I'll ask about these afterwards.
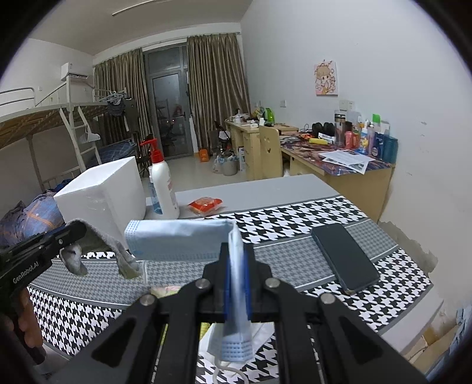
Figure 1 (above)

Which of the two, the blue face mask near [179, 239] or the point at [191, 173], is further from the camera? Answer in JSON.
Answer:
{"value": "point at [191, 173]"}
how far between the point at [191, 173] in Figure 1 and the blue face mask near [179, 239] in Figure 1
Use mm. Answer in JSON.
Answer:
{"value_mm": 2942}
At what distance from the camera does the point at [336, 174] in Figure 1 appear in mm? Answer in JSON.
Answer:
{"value_mm": 616}
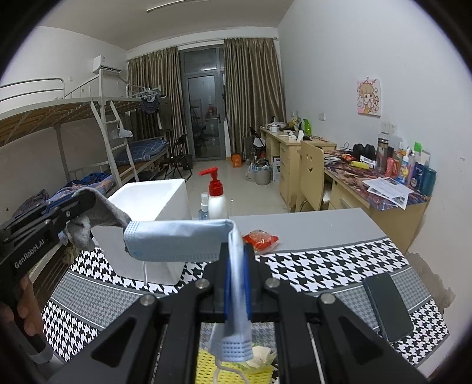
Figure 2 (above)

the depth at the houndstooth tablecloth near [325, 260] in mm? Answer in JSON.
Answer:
{"value_mm": 360}
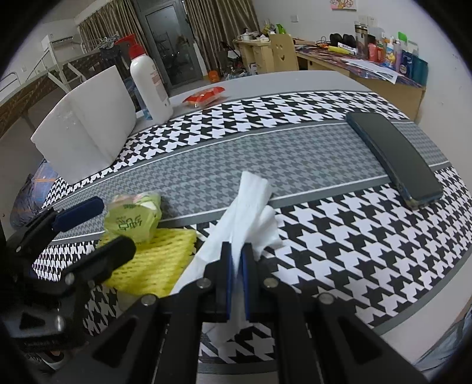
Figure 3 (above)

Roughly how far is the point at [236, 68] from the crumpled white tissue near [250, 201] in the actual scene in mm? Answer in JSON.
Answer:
{"value_mm": 2696}
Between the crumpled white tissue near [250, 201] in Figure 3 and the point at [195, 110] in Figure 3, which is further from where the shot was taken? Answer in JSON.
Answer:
{"value": "point at [195, 110] in Figure 3"}
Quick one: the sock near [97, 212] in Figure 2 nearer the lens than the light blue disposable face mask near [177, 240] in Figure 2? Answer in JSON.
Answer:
{"value": false}
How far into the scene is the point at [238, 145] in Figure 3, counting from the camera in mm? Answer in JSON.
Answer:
{"value_mm": 210}
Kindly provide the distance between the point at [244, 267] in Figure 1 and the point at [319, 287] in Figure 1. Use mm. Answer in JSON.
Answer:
{"value_mm": 211}
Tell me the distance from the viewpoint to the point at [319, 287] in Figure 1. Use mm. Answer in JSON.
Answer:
{"value_mm": 231}
